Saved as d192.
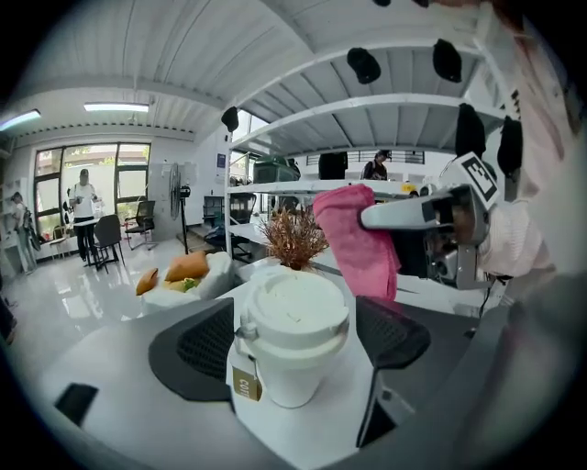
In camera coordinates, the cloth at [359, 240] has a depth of 13.3 cm.
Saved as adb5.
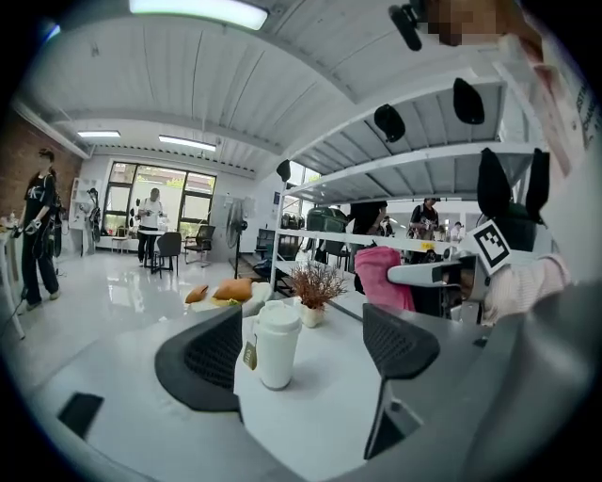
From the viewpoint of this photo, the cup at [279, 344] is 20.8 cm away.
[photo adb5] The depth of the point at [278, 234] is 154.2 cm.
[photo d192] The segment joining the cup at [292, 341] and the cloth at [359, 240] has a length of 11.0 cm.
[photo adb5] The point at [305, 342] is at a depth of 40.4 cm.
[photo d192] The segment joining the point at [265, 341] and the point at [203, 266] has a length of 131.8 cm.
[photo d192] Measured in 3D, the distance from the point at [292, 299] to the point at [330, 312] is 2.6 cm.
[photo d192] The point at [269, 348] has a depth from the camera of 6.1 cm.
